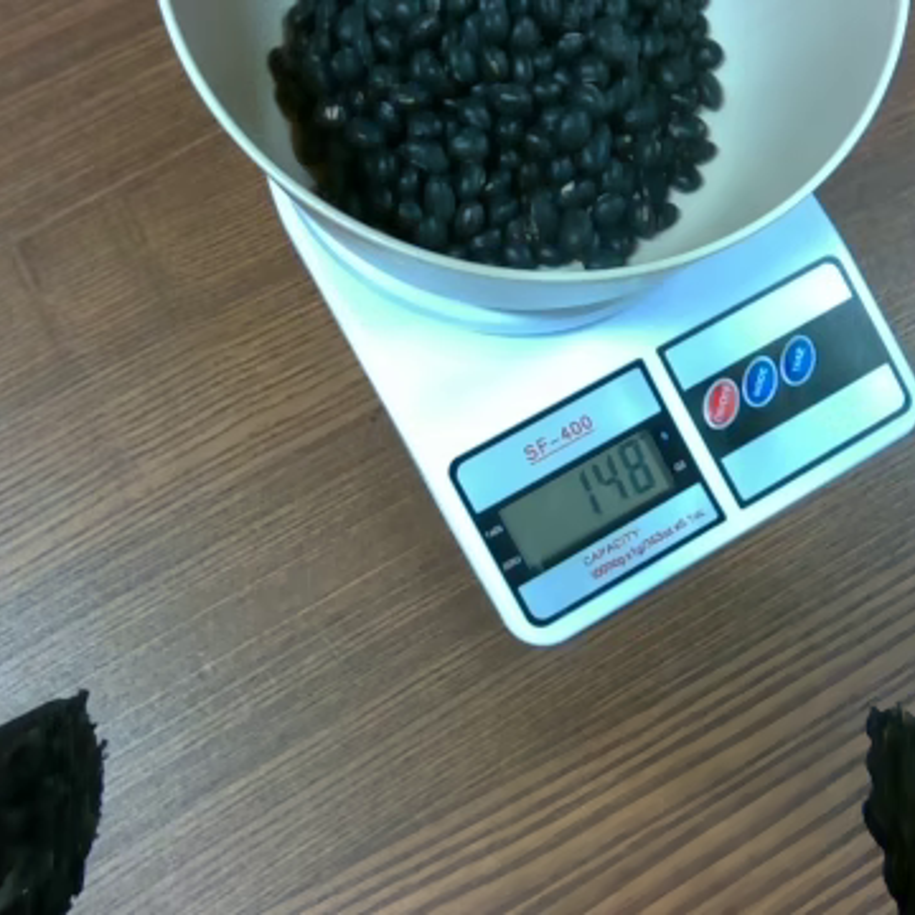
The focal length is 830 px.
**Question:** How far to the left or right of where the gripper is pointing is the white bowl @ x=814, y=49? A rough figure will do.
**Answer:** Right: 80 mm.

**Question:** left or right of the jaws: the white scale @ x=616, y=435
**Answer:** Right.

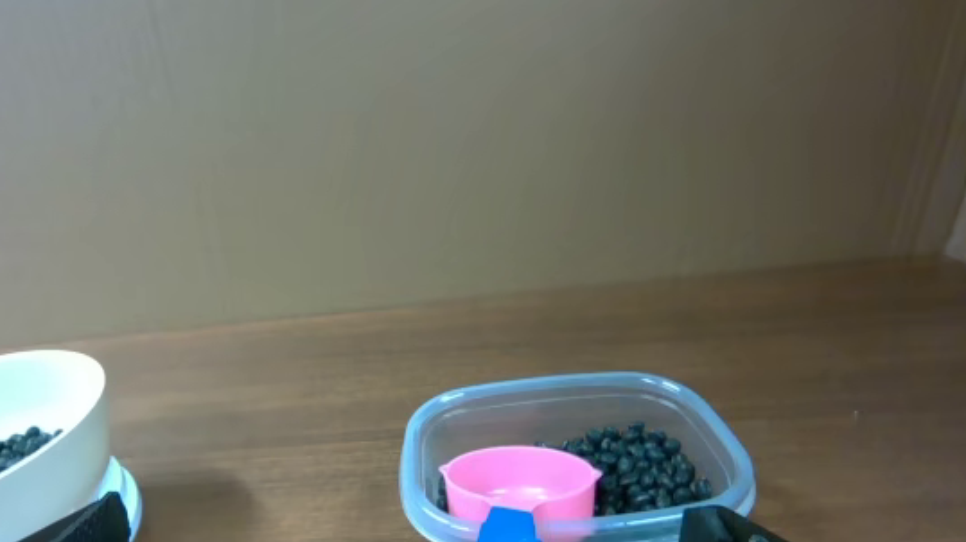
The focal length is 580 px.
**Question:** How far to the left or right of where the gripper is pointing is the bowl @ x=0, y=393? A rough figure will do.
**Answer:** Left: 276 mm.

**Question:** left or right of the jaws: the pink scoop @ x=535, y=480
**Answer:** Right.

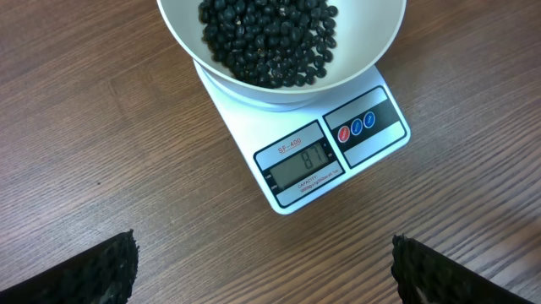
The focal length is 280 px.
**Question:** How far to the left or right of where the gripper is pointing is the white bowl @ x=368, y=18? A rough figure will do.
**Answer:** Right: 78 mm.

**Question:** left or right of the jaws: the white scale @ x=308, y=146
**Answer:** Right.

